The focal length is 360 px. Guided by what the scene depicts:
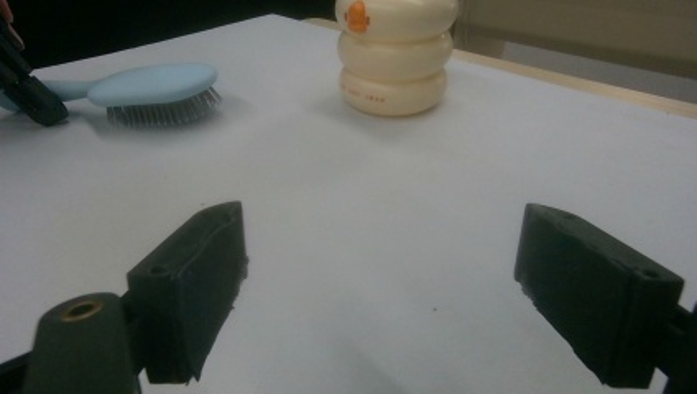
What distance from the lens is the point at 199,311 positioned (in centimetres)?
7.0

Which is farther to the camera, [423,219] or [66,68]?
[66,68]

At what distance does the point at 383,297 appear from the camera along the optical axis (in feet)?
0.597

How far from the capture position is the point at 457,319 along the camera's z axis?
172mm

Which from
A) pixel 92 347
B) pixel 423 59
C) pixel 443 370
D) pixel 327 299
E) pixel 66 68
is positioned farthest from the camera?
pixel 66 68

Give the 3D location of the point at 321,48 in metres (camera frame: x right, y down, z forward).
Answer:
(-0.037, -0.207, 0.497)

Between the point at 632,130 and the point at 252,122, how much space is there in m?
0.336

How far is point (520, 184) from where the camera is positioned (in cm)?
25.2

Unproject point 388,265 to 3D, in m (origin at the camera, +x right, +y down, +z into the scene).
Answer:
(0.023, 0.038, 0.199)

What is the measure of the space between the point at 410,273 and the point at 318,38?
17.56 inches

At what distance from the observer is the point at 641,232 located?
0.704 feet

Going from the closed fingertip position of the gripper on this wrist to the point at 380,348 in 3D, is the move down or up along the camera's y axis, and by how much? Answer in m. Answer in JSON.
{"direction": "down", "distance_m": 0.062}

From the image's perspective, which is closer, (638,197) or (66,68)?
(638,197)

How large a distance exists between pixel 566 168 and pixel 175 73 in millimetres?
342

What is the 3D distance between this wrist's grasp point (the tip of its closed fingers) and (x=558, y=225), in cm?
5.0

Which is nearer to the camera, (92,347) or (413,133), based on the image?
(92,347)

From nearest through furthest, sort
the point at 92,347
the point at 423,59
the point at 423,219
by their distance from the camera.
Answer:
1. the point at 92,347
2. the point at 423,219
3. the point at 423,59

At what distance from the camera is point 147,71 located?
329 mm

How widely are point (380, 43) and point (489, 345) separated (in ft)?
0.768

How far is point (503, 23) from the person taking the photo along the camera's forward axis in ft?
5.172

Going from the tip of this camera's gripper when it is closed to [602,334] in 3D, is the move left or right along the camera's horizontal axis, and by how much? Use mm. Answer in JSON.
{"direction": "right", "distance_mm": 43}

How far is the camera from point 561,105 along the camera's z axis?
0.346m

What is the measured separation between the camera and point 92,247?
0.215m

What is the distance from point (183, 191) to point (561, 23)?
167.7 cm

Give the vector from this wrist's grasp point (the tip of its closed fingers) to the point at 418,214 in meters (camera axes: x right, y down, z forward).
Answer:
(0.037, 0.005, 0.119)

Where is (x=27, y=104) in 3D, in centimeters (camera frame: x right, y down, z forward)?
(-28.8, -8.3, 31.9)

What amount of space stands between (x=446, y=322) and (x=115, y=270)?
182mm
